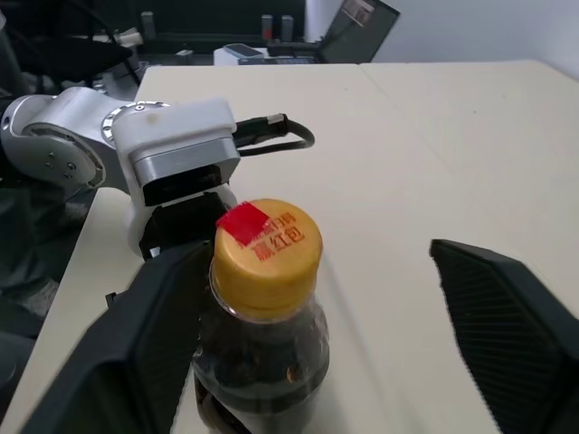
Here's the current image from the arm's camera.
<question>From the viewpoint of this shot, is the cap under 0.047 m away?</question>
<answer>no</answer>
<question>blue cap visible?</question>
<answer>no</answer>
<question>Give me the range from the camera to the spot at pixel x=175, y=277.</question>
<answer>0.076 m</answer>
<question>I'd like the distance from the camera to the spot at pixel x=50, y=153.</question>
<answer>0.225 m</answer>
